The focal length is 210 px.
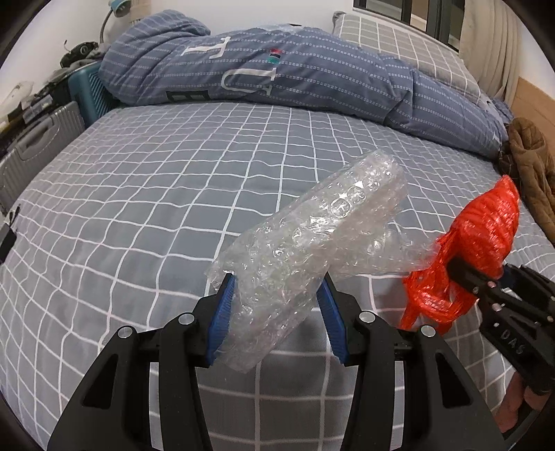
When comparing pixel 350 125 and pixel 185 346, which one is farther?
pixel 350 125

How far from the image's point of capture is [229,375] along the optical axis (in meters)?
0.121

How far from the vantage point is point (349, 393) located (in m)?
0.116

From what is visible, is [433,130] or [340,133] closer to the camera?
[340,133]

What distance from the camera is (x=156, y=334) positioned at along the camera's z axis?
0.221ft

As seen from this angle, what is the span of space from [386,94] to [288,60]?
271 mm

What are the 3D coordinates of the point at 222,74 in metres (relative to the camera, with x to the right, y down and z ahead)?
(-0.145, -0.423, 0.462)

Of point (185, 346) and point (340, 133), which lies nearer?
point (185, 346)

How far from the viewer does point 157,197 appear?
0.796ft

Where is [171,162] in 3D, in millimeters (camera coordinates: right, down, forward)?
(-171, -108, 308)

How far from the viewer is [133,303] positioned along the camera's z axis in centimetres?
14.8

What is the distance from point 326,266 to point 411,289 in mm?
81

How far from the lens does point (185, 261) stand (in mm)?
180

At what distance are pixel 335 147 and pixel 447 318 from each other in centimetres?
35.0

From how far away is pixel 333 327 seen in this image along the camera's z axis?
0.079m

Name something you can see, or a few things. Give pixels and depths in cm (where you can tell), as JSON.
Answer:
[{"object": "grey checked bed sheet", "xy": [138, 194], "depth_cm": 24.7}, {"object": "rolled blue-grey quilt", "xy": [277, 69], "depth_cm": 43.7}, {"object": "grey checked pillow", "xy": [409, 45]}, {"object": "red bag", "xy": [479, 243]}, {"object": "brown garment", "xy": [534, 166]}]

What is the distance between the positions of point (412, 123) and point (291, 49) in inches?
15.69

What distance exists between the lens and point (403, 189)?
112mm
